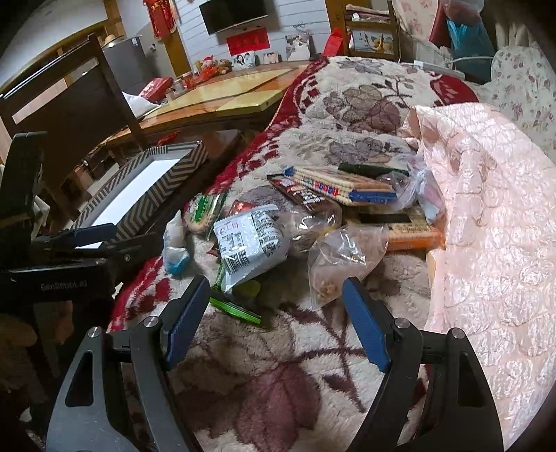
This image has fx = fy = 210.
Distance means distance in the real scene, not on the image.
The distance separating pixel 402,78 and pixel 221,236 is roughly 525 mm.
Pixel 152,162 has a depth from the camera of 450 mm.
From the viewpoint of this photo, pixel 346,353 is 144 mm away.
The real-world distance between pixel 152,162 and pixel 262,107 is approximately 329 mm.
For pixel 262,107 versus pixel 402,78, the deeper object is pixel 262,107.
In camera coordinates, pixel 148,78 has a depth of 1956 mm.
